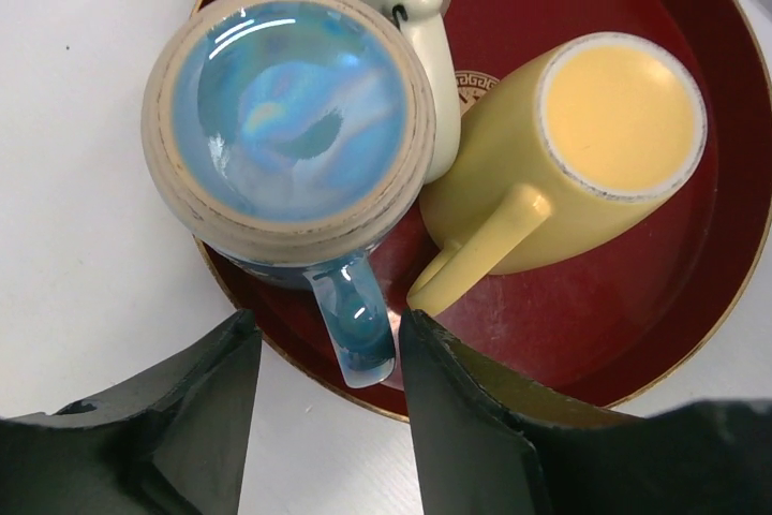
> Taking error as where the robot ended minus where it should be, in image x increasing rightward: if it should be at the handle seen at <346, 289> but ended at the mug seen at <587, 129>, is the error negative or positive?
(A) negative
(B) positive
B
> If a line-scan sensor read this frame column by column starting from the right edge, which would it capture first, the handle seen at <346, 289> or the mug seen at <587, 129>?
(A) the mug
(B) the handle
A
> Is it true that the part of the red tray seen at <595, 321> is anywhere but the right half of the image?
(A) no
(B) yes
A
